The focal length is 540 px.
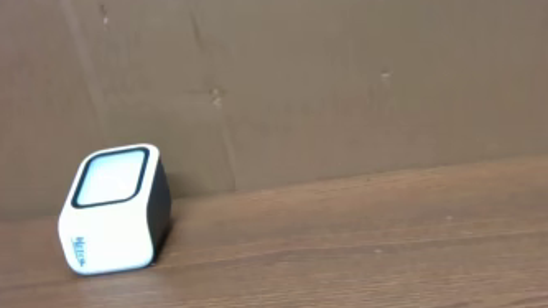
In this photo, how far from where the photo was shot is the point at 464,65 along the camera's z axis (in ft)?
1.889

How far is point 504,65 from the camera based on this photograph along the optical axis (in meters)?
0.570

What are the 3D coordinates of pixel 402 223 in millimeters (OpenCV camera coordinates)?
(125, 67, 508)

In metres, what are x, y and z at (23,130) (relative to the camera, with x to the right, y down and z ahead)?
(-0.305, -0.027, 0.677)

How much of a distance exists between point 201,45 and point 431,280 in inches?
14.14

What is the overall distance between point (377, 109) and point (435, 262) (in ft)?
0.724

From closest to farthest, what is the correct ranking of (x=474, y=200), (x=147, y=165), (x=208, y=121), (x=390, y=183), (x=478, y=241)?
(x=478, y=241), (x=474, y=200), (x=147, y=165), (x=390, y=183), (x=208, y=121)

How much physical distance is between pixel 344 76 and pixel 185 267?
26.9cm

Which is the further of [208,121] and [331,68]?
[208,121]

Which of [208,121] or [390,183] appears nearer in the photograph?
[390,183]

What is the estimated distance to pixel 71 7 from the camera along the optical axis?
24.13 inches

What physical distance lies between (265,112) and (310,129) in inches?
2.16

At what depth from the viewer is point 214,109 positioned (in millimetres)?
633

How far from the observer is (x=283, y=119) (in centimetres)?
62.7

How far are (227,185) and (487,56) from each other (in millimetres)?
335

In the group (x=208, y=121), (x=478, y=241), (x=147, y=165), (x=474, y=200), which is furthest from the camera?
(x=208, y=121)

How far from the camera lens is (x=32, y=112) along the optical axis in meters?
0.667

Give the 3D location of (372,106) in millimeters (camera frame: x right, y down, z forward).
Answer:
(113, -54, 606)

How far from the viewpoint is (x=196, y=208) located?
638 millimetres

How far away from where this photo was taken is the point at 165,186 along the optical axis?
0.596 m

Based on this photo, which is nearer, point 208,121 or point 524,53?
point 524,53

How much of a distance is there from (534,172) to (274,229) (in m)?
0.285

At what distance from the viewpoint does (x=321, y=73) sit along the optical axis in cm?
60.1
